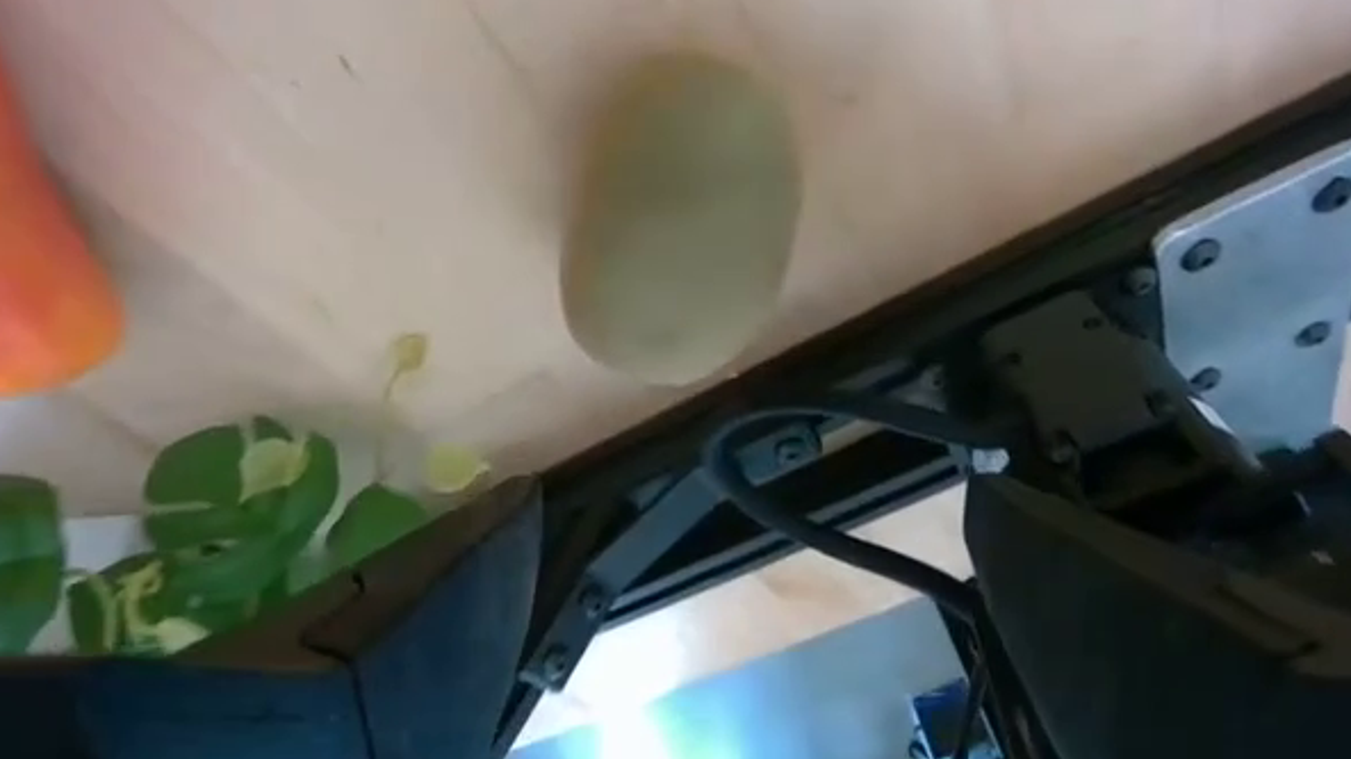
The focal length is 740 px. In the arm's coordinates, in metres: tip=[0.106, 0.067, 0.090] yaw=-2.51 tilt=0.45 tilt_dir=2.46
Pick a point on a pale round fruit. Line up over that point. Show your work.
Pale round fruit: pixel (680, 240)
Spot straight below the gripper: (700, 272)
Gap right in the picture ≈ -0.004 m
Gap up in the picture ≈ 0.005 m
Picture right, in the arm's axes = (cos(yaw), sin(yaw)) = (cos(-2.51), sin(-2.51)) = (-0.807, -0.590)
Picture up, in the arm's axes = (-sin(yaw), cos(yaw)) = (0.590, -0.807)
Move = gap right × picture right + gap up × picture up = -0.004 × (-0.807, -0.590) + 0.005 × (0.590, -0.807) = (0.006, -0.002) m
Target = tip + move = (0.106, 0.067) + (0.006, -0.002) = (0.112, 0.065) m
Distance to move = √(0.006² + (-0.002)²) = 0.006 m
Lined up already (within 0.02 m)? 0.006 < 0.02, so yes
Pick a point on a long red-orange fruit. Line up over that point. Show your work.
Long red-orange fruit: pixel (35, 324)
Spot straight below the gripper: (700, 272)
Gap right in the picture ≈ -0.133 m
Gap up in the picture ≈ -0.006 m
Picture right, in the arm's axes = (cos(yaw), sin(yaw)) = (cos(-2.51), sin(-2.51)) = (-0.807, -0.590)
Picture up, in the arm's axes = (-sin(yaw), cos(yaw)) = (0.590, -0.807)
Move = gap right × picture right + gap up × picture up = -0.133 × (-0.807, -0.590) + (-0.006) × (0.590, -0.807) = (0.104, 0.083) m
Target = tip + move = (0.106, 0.067) + (0.104, 0.083) = (0.210, 0.150) m
Distance to move = √(0.104² + 0.083²) = 0.133 m
Lined up already (within 0.02 m)? 0.133 ≥ 0.02, so no
